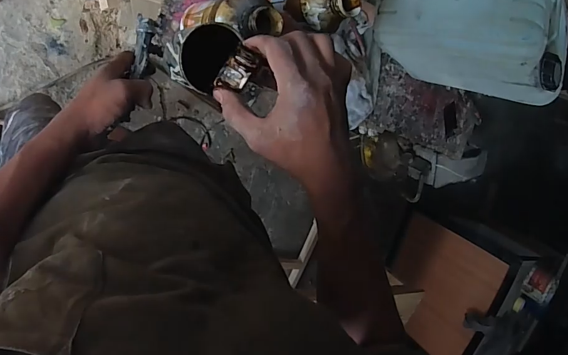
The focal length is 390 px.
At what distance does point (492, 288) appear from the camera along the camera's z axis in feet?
5.945

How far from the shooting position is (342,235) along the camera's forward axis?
0.365 m

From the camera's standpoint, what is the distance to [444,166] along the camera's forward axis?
1.718 m

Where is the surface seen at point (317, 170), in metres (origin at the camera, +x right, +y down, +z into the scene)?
(0.030, -0.006, 0.346)

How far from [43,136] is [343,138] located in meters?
0.294

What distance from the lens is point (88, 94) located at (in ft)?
1.199

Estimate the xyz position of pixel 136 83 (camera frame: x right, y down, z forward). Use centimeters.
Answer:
(-15.9, -10.5, 39.4)

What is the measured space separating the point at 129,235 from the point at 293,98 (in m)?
0.174

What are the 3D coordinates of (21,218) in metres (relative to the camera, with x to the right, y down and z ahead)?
(-0.261, 0.044, 0.321)

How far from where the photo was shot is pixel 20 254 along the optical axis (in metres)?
0.298

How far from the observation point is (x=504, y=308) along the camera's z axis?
1.773 metres

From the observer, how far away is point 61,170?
359 millimetres

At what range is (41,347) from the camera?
6.15 inches

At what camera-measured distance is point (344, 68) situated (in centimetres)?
37.7
